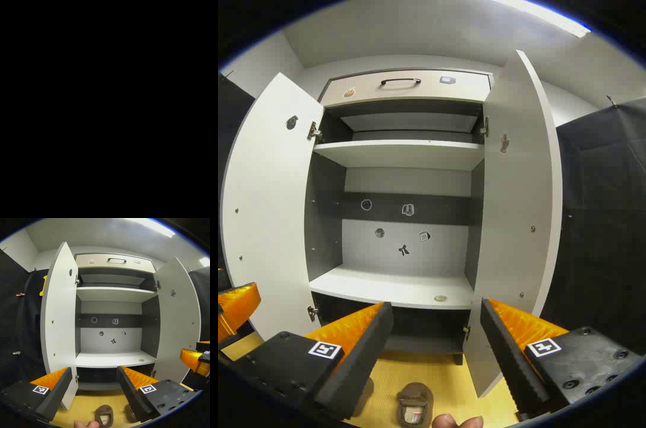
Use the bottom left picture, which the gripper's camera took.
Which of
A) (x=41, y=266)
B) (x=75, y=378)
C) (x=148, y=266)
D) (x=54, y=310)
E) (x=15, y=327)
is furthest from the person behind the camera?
(x=41, y=266)

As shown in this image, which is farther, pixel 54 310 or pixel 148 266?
pixel 148 266

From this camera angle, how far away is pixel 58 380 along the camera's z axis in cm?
8.7

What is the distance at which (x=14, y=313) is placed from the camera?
622 mm

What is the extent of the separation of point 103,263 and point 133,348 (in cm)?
74.5

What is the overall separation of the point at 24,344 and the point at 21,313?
40.0cm

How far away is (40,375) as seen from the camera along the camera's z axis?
0.765m

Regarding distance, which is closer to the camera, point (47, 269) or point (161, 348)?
point (161, 348)

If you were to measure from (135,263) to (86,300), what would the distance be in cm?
48.7

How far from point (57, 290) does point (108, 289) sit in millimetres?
318

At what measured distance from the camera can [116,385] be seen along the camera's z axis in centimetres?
45.6

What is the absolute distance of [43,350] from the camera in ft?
0.569

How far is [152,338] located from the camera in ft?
1.808

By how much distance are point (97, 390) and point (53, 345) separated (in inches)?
16.89

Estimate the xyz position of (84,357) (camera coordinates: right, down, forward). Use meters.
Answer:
(-0.127, 0.247, 0.549)

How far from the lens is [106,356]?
574 millimetres

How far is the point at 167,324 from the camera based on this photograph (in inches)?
15.82

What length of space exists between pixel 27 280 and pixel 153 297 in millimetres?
1382

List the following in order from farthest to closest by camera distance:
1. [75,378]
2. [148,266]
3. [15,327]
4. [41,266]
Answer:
[41,266], [15,327], [148,266], [75,378]

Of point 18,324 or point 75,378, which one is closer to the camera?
point 75,378

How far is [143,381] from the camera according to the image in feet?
0.279

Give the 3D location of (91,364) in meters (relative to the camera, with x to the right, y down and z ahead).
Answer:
(-0.065, 0.246, 0.434)

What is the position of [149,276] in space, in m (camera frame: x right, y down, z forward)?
(0.339, -0.377, 0.549)
